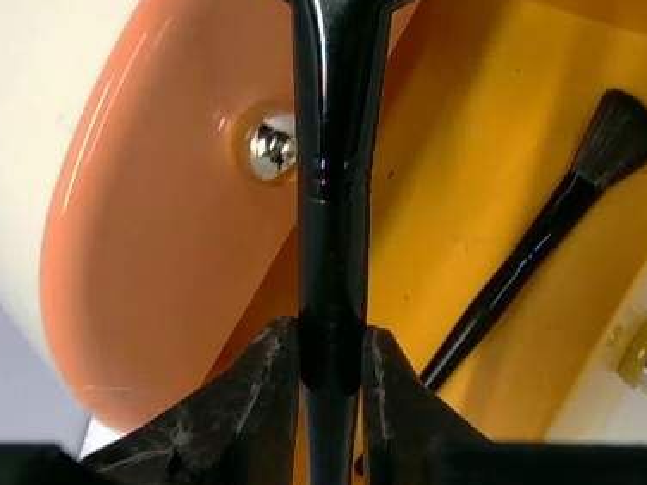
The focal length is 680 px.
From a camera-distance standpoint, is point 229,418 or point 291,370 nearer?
point 229,418

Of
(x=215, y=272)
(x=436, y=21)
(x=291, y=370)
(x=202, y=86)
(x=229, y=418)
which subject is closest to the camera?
(x=229, y=418)

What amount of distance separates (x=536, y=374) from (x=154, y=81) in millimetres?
165

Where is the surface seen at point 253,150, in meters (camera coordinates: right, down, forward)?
(-0.019, -0.025, 0.185)

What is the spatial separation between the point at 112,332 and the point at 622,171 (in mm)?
177

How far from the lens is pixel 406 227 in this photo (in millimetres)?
284

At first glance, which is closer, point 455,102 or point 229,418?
point 229,418

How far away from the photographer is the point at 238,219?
20.4 centimetres

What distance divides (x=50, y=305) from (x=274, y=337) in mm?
78

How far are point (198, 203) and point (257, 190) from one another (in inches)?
0.77

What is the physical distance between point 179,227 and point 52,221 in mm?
34

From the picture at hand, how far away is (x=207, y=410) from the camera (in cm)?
9.5

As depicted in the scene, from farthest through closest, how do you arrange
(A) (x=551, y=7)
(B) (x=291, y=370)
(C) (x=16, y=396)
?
1. (C) (x=16, y=396)
2. (A) (x=551, y=7)
3. (B) (x=291, y=370)

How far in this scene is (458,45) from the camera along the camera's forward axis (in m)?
0.287

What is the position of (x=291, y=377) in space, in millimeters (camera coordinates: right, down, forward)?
(-5, 24, 117)

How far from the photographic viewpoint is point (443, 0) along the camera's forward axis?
29.4 centimetres

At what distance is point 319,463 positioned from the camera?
14.3cm

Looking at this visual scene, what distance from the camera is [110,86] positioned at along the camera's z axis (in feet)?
0.537

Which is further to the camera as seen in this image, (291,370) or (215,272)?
(215,272)

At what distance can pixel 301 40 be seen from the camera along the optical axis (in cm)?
11.5

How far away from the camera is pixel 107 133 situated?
0.166 m

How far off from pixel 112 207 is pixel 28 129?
0.103ft

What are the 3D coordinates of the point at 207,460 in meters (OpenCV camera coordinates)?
(-0.013, 0.024, 0.075)
